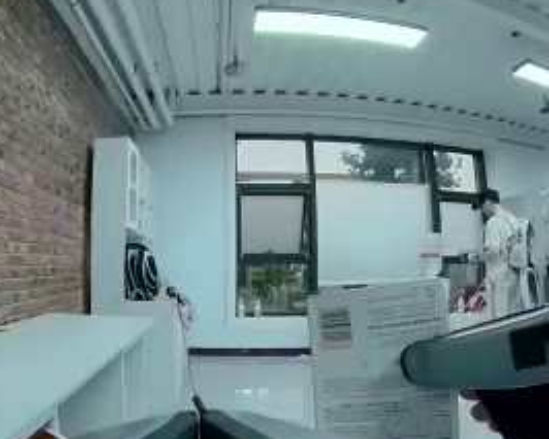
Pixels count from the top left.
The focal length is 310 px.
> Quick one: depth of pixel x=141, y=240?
Roughly 234.3 cm from the viewpoint.
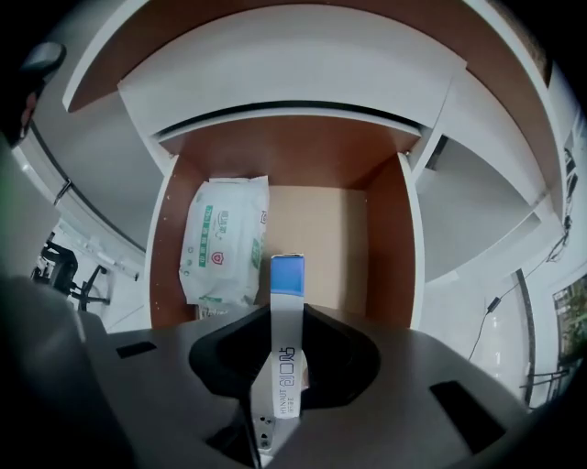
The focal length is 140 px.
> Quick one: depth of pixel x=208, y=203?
Roughly 15.8 cm from the viewpoint.
